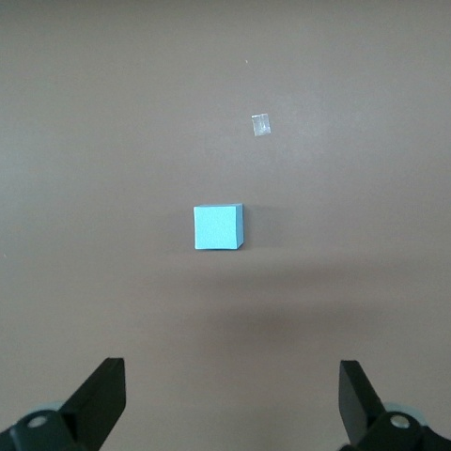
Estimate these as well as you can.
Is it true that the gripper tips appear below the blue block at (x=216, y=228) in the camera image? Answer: yes
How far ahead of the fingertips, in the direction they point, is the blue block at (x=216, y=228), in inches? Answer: approx. 13 in
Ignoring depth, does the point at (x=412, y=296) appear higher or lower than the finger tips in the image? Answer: higher
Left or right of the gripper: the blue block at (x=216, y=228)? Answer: left
